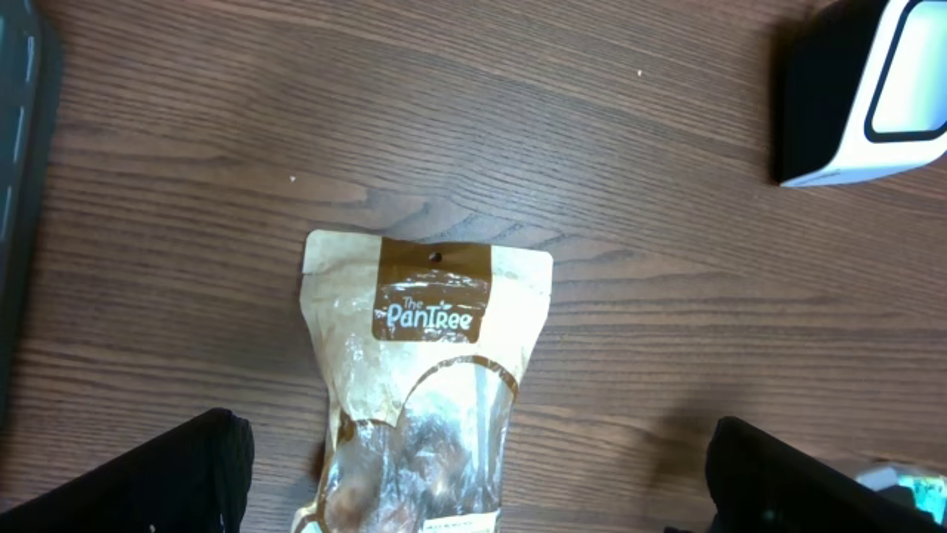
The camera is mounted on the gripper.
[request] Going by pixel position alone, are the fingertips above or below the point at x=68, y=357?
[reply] below
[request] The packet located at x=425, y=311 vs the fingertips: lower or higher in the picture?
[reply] higher
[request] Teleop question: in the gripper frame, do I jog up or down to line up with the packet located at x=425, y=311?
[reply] down
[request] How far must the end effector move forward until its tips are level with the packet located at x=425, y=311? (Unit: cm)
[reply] 17.7cm
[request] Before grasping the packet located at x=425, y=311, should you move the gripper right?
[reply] no
